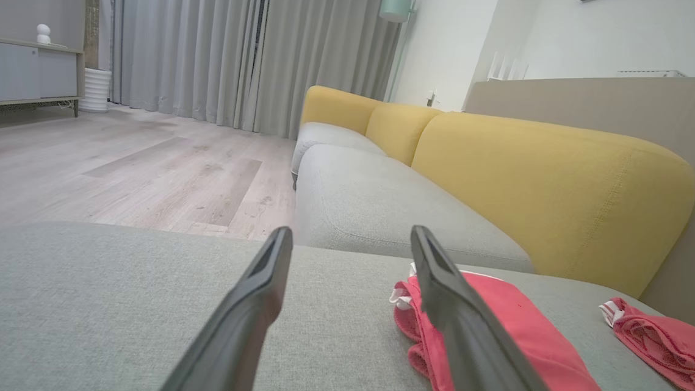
Q1. Give me the depth of the yellow backrest at (543, 193). Use cm.
A1. 79.1

Q2. What's the camera depth reading for point (252, 105), in cm?
A2. 345.1

Q3. So how much further back is point (493, 47) than point (657, 58), then, in cm?
A3. 68.8

